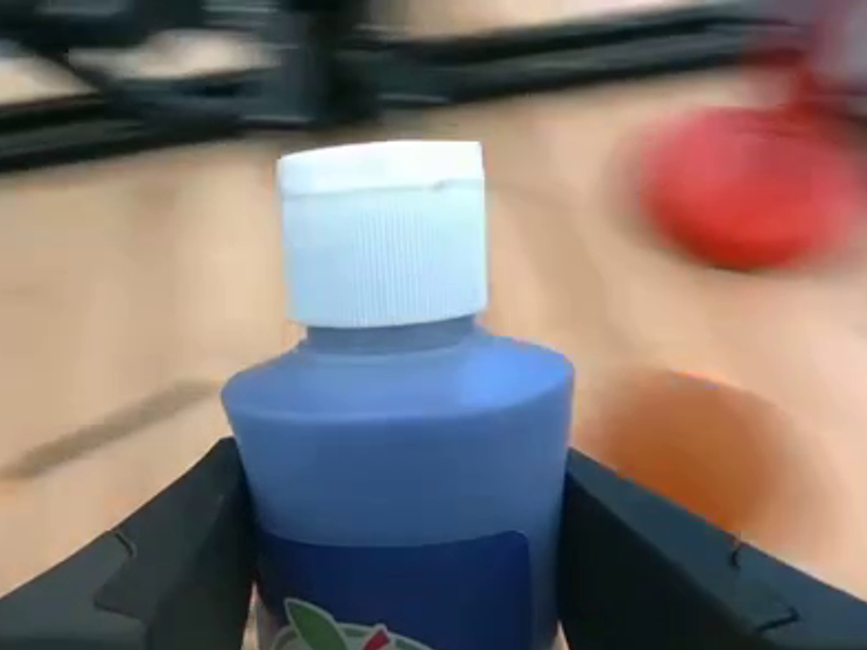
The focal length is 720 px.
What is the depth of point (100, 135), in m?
0.561
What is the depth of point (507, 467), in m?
0.082
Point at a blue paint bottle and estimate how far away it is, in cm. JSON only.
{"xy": [399, 421], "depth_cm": 7.8}
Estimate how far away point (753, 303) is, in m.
0.438
